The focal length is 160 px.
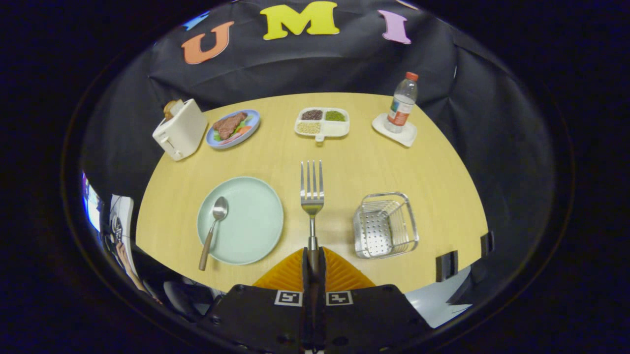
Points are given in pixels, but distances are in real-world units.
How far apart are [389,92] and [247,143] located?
0.78 meters

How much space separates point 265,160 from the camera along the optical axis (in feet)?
1.27

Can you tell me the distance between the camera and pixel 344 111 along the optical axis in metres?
0.47

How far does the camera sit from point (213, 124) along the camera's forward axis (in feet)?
1.44

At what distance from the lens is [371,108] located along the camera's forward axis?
512mm

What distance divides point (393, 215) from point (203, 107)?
3.479 feet

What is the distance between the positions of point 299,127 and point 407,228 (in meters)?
0.40

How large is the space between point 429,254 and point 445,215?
0.382 ft

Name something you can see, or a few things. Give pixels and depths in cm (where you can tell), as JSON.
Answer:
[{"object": "spoon", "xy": [212, 231], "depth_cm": 25.3}, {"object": "toaster", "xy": [179, 129]}, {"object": "divided tray", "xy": [322, 122], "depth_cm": 44.0}, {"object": "counter", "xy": [344, 162], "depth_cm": 37.1}, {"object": "fork", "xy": [312, 196]}, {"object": "wire cutlery holder", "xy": [385, 225]}]

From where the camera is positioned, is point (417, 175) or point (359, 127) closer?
point (417, 175)

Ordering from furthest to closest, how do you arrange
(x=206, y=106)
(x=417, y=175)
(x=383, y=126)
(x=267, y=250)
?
(x=206, y=106), (x=383, y=126), (x=417, y=175), (x=267, y=250)

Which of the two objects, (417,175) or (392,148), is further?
(392,148)

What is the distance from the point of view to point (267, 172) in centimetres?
36.6

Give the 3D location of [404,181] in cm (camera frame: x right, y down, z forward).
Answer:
(19.7, 0.3, 33.0)

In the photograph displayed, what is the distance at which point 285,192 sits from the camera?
33.3 centimetres

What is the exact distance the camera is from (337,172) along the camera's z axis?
14.07 inches

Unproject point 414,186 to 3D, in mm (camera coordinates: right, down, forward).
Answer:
(219, 16, 321)

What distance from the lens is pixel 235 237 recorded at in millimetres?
267
